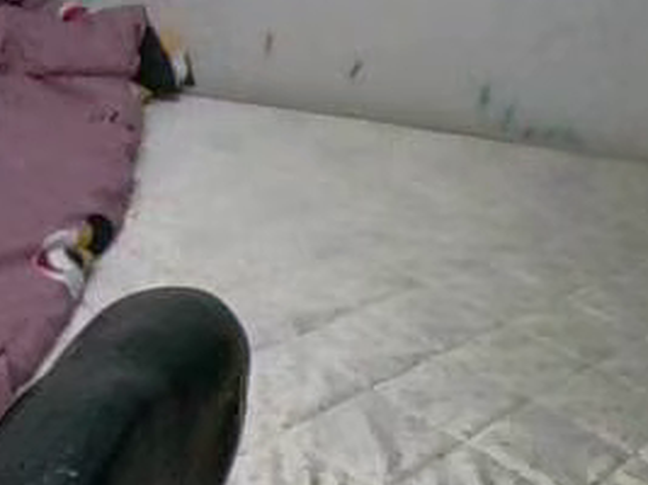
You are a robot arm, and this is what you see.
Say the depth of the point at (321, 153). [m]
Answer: around 1.21m
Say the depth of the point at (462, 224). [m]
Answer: around 1.08m
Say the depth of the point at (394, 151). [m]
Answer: around 1.24m
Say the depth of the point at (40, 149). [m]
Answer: around 1.02m
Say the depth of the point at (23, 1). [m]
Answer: around 1.27m
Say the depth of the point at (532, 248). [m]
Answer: around 1.05m
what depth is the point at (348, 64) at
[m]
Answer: around 1.33m
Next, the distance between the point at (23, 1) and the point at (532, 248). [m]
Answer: around 0.68m
